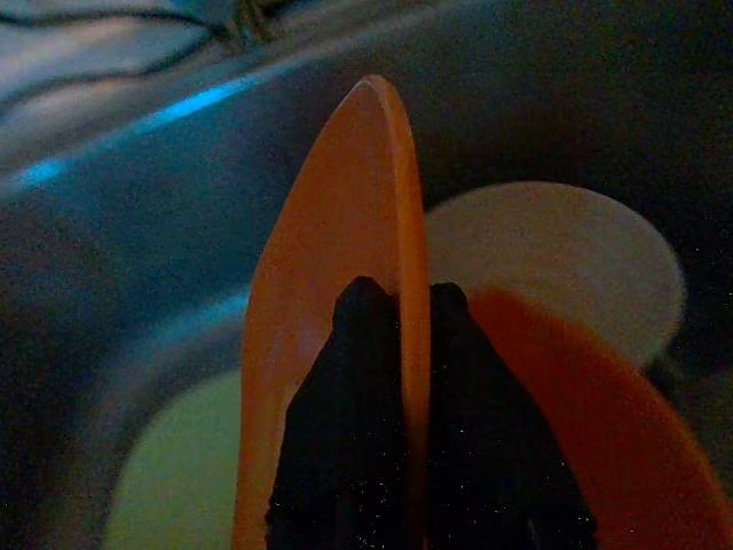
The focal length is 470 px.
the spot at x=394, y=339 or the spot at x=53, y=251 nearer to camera the spot at x=394, y=339
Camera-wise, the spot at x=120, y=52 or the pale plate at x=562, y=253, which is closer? the pale plate at x=562, y=253
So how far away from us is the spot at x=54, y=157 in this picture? approximately 0.28 metres
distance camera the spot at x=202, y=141 approximately 0.29 metres
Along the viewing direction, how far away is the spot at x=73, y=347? approximately 0.31 metres
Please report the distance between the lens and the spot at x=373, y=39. approximately 0.27 metres
